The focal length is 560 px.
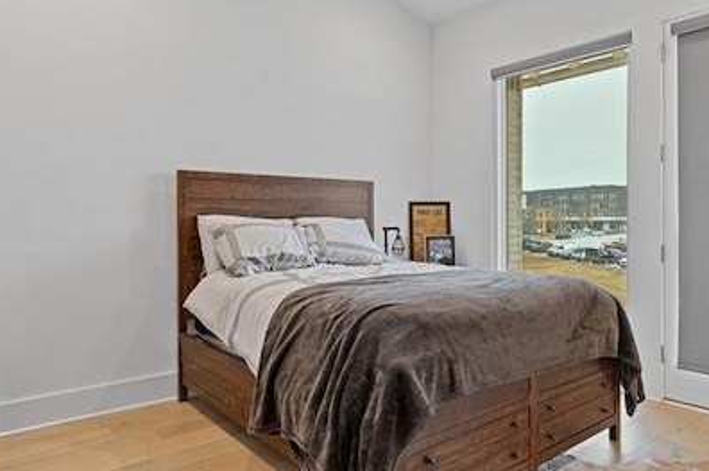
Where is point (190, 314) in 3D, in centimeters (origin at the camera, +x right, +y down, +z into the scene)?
(-101, 49, 355)

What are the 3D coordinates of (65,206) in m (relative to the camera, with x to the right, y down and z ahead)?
(-1.62, -0.16, 3.23)

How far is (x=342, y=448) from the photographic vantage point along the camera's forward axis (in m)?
1.83

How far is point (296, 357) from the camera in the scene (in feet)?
7.10

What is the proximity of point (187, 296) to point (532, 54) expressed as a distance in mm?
2982

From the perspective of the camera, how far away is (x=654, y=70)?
11.0ft

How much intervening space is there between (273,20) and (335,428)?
3108 millimetres

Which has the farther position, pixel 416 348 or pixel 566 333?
pixel 566 333

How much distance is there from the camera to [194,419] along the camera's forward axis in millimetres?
3228

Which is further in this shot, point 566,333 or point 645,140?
point 645,140

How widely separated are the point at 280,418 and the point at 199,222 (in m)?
1.70

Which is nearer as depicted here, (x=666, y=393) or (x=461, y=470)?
(x=461, y=470)

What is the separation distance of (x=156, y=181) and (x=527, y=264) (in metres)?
2.82

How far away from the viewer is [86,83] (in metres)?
3.28

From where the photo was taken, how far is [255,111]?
3.92m

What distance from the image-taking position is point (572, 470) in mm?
2478

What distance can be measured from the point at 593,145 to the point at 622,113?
0.31 m

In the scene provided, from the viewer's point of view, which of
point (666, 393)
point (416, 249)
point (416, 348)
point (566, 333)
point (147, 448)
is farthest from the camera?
point (416, 249)

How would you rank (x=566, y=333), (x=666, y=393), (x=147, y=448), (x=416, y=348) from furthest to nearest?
(x=666, y=393) → (x=147, y=448) → (x=566, y=333) → (x=416, y=348)

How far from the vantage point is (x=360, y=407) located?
182 cm

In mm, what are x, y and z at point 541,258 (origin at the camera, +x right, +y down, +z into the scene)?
(1471, 181, 4321)

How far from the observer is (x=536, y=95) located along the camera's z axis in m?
4.35

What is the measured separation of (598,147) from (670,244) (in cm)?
86
